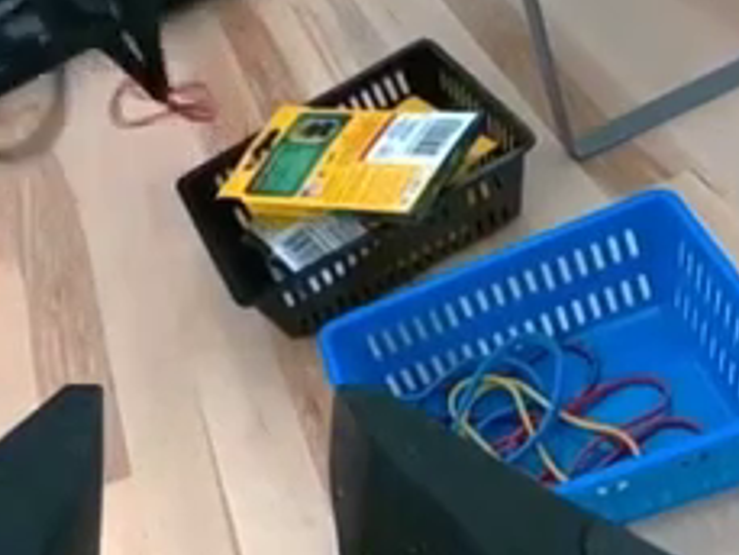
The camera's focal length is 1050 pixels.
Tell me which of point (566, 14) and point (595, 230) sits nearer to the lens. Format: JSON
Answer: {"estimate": "point (595, 230)"}
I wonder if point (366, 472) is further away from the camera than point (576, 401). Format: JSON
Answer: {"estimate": false}
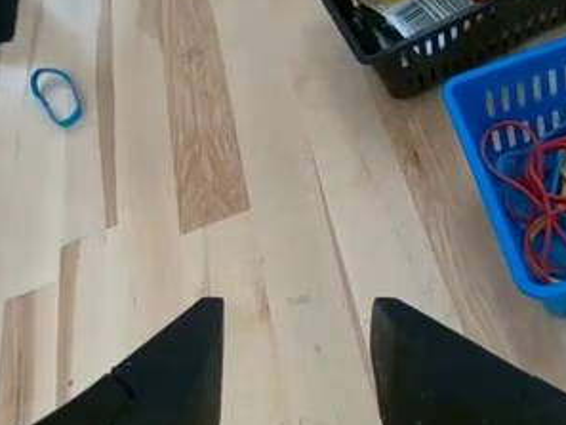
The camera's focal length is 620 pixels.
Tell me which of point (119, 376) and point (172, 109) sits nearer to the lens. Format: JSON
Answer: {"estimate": "point (119, 376)"}
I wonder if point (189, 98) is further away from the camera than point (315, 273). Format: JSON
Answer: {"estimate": true}
